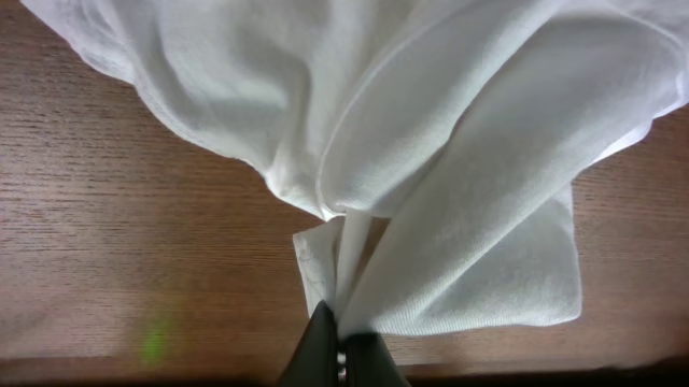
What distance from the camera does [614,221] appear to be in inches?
7.27

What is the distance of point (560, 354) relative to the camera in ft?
0.809

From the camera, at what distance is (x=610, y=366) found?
0.865 feet

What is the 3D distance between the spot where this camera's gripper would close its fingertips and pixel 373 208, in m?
0.040

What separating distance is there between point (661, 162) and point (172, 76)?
0.715 ft

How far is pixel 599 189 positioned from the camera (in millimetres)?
172

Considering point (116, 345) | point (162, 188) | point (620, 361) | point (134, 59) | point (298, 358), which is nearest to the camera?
point (298, 358)

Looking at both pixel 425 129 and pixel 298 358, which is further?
pixel 425 129

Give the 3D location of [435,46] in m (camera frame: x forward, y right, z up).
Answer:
(0.113, 0.029, 0.048)

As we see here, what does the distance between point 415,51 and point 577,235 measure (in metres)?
0.143

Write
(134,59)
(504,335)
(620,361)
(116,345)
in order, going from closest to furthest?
(134,59) → (116,345) → (504,335) → (620,361)

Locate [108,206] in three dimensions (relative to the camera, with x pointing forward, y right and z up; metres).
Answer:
(0.146, -0.100, -0.005)

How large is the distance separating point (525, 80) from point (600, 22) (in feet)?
0.109

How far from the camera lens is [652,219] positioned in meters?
0.187

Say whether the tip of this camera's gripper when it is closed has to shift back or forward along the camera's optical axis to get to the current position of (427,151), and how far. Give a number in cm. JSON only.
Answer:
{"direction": "forward", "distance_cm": 2.4}

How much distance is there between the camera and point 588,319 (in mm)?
229

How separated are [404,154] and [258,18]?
0.064 m

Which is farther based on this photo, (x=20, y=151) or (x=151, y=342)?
(x=151, y=342)

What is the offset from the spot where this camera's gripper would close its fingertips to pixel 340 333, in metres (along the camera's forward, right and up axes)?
(-0.020, 0.000, 0.004)

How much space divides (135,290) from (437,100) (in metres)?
0.165

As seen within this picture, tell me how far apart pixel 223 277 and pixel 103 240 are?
0.180 ft

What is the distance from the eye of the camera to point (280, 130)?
0.128 meters

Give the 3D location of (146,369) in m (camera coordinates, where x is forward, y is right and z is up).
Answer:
(0.203, -0.117, -0.103)

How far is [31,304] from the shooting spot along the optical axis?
16.9cm

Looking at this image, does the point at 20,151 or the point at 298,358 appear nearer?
the point at 298,358

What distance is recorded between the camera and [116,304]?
175mm

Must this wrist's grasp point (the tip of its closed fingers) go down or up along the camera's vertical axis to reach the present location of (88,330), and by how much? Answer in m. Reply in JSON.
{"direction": "down", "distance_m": 0.038}
